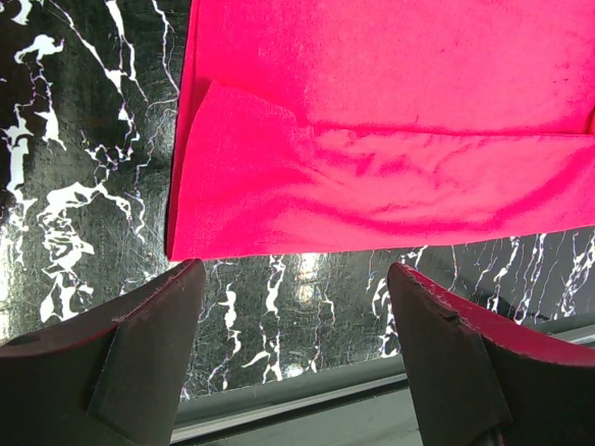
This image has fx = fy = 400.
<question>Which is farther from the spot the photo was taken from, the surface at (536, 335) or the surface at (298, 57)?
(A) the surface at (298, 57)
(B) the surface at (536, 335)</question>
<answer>A</answer>
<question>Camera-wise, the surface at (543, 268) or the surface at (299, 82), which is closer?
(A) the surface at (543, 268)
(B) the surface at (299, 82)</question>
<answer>B</answer>
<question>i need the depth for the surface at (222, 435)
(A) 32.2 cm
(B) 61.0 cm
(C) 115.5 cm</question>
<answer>A</answer>
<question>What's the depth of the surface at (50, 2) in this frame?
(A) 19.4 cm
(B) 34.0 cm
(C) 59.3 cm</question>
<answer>A</answer>
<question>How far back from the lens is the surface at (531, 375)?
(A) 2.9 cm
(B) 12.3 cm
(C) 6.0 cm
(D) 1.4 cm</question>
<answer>C</answer>
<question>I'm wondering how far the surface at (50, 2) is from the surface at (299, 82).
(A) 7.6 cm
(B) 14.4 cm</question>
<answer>B</answer>
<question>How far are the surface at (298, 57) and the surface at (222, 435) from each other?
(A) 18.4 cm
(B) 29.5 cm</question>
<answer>B</answer>
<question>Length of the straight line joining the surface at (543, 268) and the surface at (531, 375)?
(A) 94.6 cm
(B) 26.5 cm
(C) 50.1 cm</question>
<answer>C</answer>
